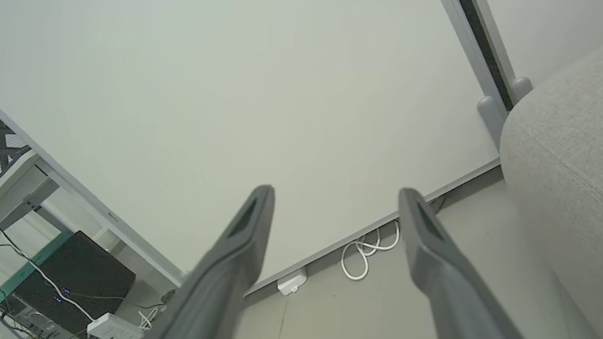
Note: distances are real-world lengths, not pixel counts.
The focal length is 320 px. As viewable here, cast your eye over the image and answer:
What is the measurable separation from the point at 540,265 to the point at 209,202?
0.788m

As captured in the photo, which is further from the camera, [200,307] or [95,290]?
[95,290]

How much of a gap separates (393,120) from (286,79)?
259 mm

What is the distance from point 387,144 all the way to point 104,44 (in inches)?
26.01

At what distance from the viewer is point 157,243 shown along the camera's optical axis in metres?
0.975

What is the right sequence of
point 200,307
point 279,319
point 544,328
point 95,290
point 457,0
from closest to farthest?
point 200,307
point 544,328
point 457,0
point 279,319
point 95,290

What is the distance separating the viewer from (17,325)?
1.752 meters

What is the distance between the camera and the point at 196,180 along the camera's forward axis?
85.7cm

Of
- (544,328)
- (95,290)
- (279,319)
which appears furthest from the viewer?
(95,290)

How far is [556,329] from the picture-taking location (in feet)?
1.480

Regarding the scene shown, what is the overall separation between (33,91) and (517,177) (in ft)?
3.323

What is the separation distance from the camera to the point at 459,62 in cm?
65.2

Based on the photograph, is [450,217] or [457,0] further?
[450,217]

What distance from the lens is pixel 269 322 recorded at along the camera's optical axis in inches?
37.55

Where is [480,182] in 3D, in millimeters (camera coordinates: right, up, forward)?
(499, -35, 834)

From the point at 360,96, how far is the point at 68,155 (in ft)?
2.469

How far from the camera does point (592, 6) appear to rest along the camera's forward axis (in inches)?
22.32

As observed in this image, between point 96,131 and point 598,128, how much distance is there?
961 millimetres

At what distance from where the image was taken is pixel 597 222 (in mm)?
232

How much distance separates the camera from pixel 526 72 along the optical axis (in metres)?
0.643

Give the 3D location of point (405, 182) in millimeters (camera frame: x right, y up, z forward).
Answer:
(267, -34, 793)

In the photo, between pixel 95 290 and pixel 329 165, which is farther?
pixel 95 290

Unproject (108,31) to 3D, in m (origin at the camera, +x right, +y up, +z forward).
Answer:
(-0.406, 0.290, 0.713)
